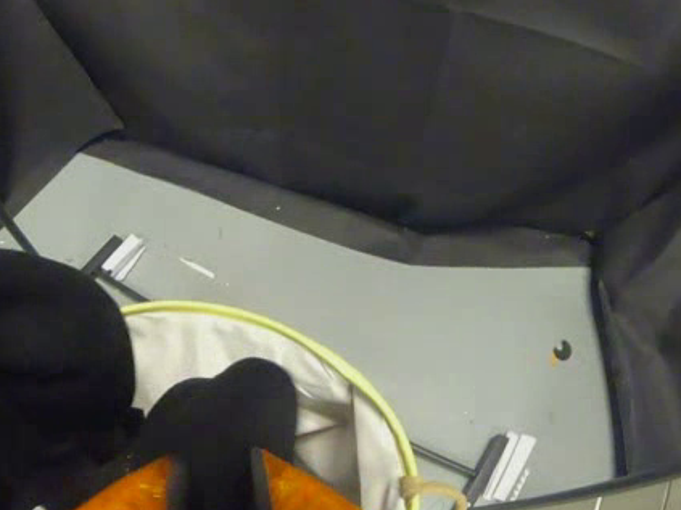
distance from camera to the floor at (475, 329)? approximately 928 mm
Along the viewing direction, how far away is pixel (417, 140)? approximately 869 mm
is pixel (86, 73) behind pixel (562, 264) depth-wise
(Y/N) N
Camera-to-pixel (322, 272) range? approximately 925 mm
